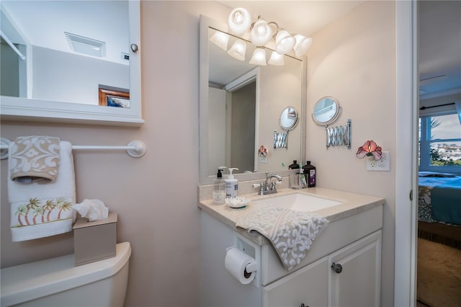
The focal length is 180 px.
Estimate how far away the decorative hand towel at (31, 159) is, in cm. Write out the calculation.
Edges: (8, 159), (60, 159)
Real size ≈ 18.7 cm
Size in the image = 60 - 8 = 52 px
Distance from the camera = focal length × real size / size in the image = 180 × 18.7 / 52 = 64.7 cm
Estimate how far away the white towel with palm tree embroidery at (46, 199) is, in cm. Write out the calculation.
Edges: (60, 141), (60, 234)
Real size ≈ 34.3 cm
Size in the image = 234 - 141 = 93 px
Distance from the camera = focal length × real size / size in the image = 180 × 34.3 / 93 = 66.4 cm
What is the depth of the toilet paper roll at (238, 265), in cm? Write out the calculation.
Edges: (225, 256), (255, 275)
Real size ≈ 12.4 cm
Size in the image = √((255 - 225)² + (275 - 256)²) = 36 px
Distance from the camera = focal length × real size / size in the image = 180 × 12.4 / 36 = 62.0 cm
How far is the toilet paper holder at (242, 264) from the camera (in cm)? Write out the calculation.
Edges: (241, 237), (241, 284)
Real size ≈ 16.8 cm
Size in the image = 284 - 237 = 47 px
Distance from the camera = focal length × real size / size in the image = 180 × 16.8 / 47 = 64.3 cm
